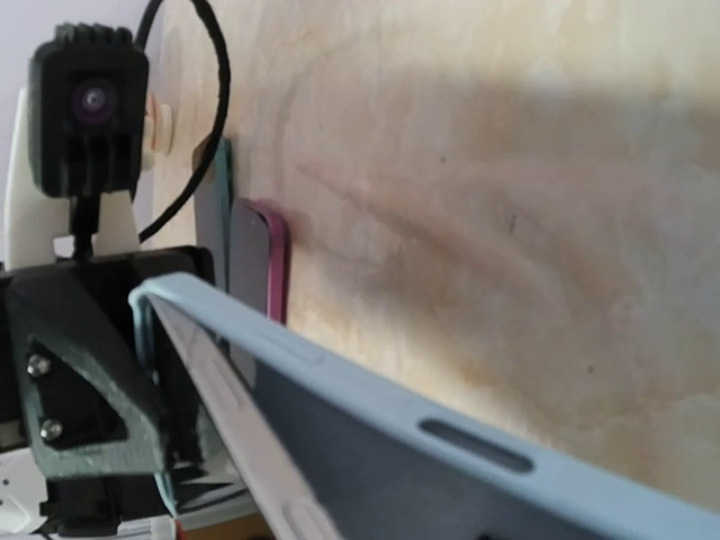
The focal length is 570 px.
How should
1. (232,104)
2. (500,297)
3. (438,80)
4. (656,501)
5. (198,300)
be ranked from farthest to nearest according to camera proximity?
(232,104)
(438,80)
(500,297)
(198,300)
(656,501)

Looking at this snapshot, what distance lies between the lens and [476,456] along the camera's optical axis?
0.08 metres

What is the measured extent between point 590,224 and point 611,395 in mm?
40

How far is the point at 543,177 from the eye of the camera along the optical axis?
14.1 cm

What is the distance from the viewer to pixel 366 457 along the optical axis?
89mm

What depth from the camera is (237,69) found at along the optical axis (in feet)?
1.16

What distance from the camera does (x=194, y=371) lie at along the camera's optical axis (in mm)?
105

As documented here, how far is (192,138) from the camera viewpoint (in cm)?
46.3

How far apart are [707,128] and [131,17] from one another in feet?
2.12

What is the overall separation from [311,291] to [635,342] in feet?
0.55

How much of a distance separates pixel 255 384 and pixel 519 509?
52mm

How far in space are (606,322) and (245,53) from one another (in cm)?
28.8

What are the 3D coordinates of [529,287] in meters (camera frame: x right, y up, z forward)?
(0.046, -0.004, 0.148)

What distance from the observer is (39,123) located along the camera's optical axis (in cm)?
15.5

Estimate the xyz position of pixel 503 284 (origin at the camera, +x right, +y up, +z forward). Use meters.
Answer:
(0.041, -0.004, 0.156)

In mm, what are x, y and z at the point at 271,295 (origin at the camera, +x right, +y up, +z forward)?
(-41, -12, 284)

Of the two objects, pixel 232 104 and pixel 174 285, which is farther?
pixel 232 104

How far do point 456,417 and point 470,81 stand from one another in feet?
0.37

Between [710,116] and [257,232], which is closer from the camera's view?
[710,116]

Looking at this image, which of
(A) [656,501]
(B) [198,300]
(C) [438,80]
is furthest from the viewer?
(C) [438,80]

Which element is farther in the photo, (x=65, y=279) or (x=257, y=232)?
(x=257, y=232)

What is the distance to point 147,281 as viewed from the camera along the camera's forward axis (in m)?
0.13

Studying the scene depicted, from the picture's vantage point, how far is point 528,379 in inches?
5.86
